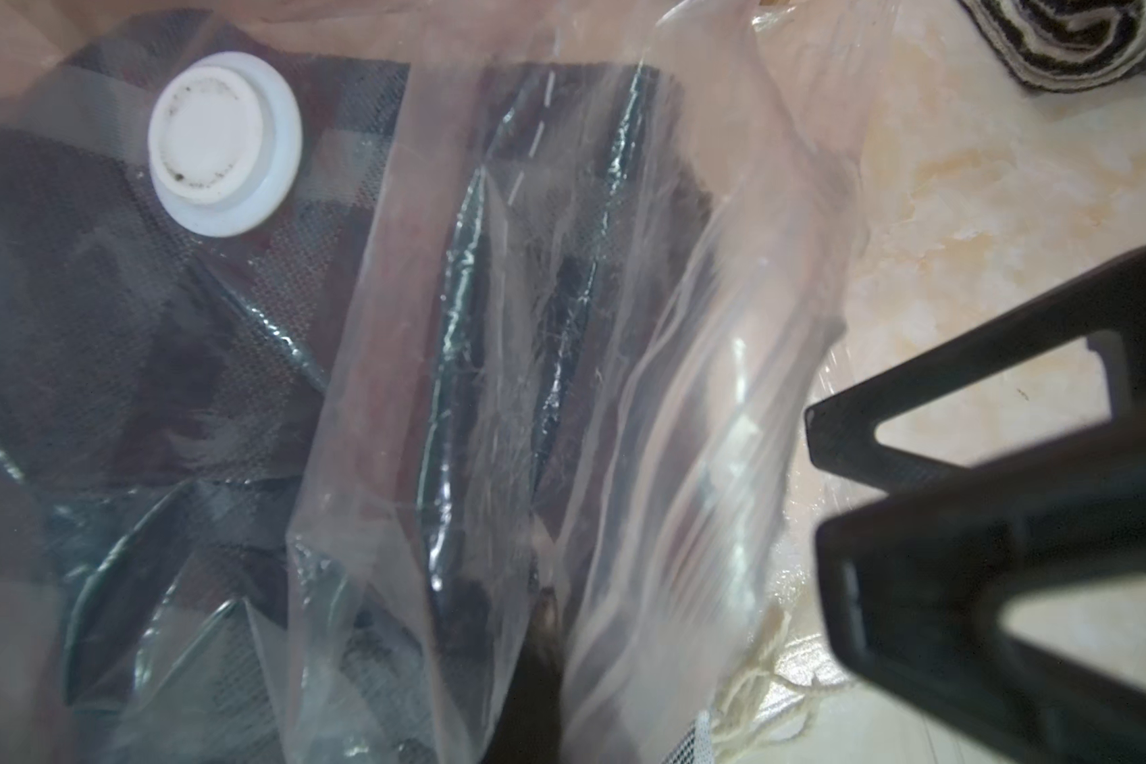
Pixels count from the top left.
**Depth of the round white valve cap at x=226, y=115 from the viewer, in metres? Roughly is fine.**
0.12 metres

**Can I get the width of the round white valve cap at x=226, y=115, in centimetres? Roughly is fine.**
4 centimetres

